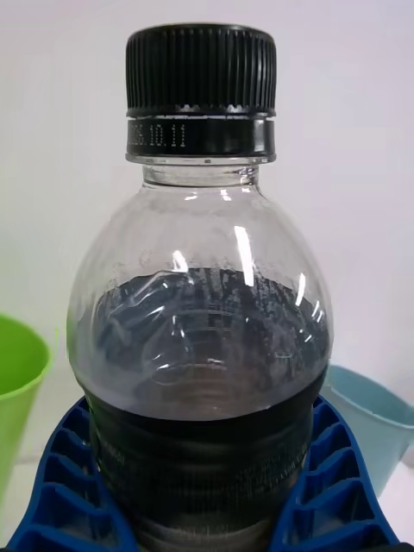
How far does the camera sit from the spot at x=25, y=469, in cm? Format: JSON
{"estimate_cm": 43.8}
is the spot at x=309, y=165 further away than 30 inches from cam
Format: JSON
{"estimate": false}
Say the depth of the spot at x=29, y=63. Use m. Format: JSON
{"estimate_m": 0.321}
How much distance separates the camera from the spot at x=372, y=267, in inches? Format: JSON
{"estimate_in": 26.0}
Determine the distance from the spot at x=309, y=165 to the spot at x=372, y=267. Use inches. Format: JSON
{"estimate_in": 10.5}
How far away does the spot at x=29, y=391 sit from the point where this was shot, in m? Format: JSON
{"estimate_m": 0.260}
